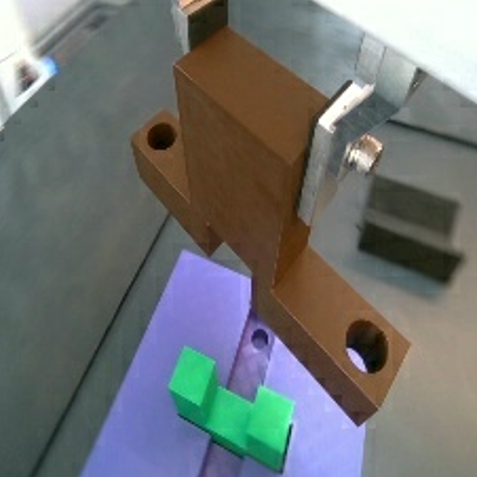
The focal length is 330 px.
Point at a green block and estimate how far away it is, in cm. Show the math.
Pixel: (266, 433)
Edge pixels: (248, 424), (287, 432)
Span in pixels = sqrt((287 - 248)**2 + (432 - 424)**2) = 40 px
Real span ~ 3.1 cm
Depth = focal length * real span / span in pixels = 330 * 3.1 / 40 = 25.6 cm
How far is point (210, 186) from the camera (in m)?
0.172
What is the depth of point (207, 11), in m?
0.146
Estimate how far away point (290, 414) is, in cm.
26.0
